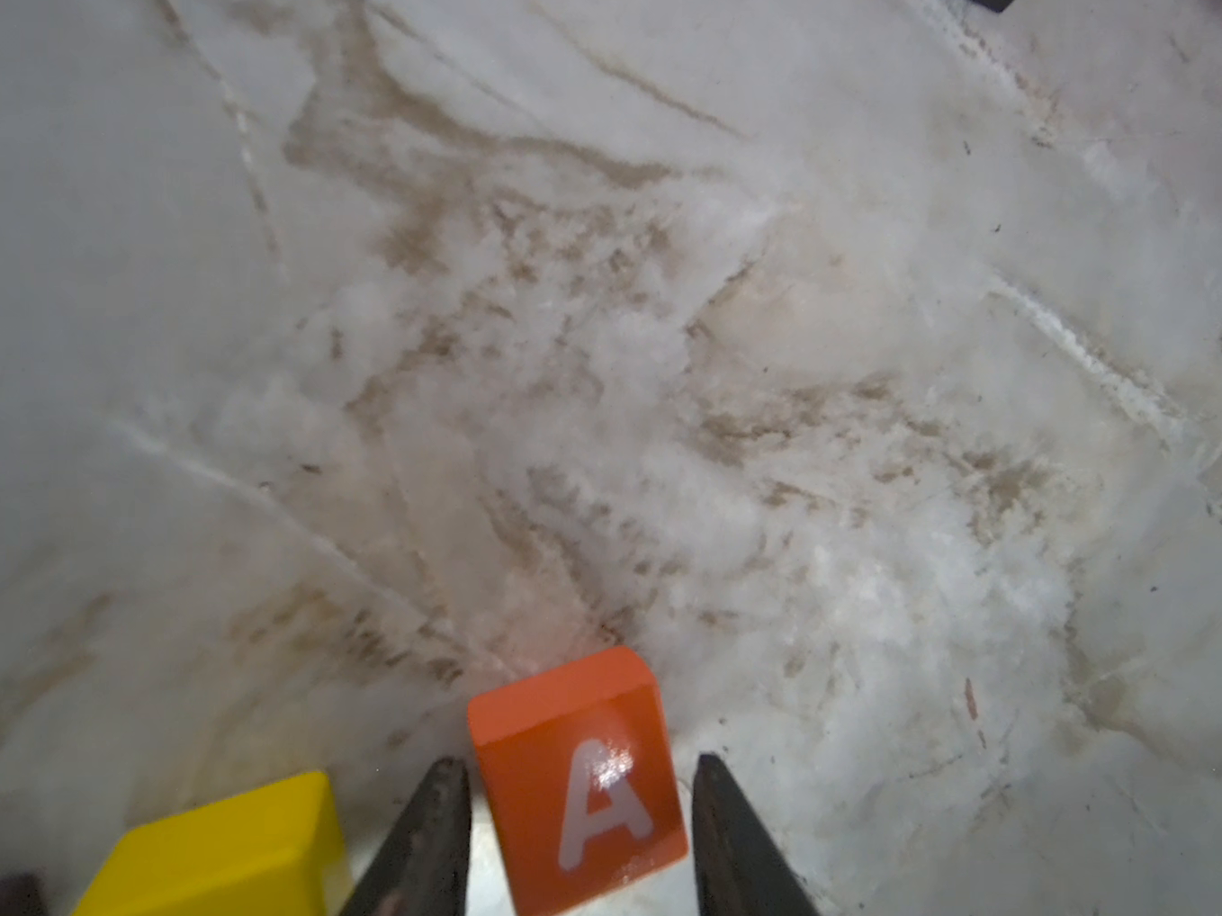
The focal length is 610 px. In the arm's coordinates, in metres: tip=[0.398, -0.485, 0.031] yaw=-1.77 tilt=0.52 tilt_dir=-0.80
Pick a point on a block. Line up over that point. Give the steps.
Block: at (575, 799)
Spot straight below the gripper: (586, 788)
Offset right in the image ≈ -0.004 m
Offset up in the image ≈ 0.002 m
Image right, in the arm's axes = (cos(yaw), sin(yaw)) = (cos(-1.77), sin(-1.77)) = (-0.198, -0.980)
Image up, in the arm's axes = (-sin(yaw), cos(yaw)) = (0.980, -0.198)
Move = offset right × image right + offset up × image up = -0.004 × (-0.198, -0.980) + 0.002 × (0.980, -0.198) = (0.003, 0.004) m
New position = tip + move = (0.398, -0.485) + (0.003, 0.004) = (0.401, -0.481) m
Distance to move = √(0.003² + 0.004²) = 0.005 m
Lined up before moving (within 0.02 m)? 0.005 < 0.02, so yes
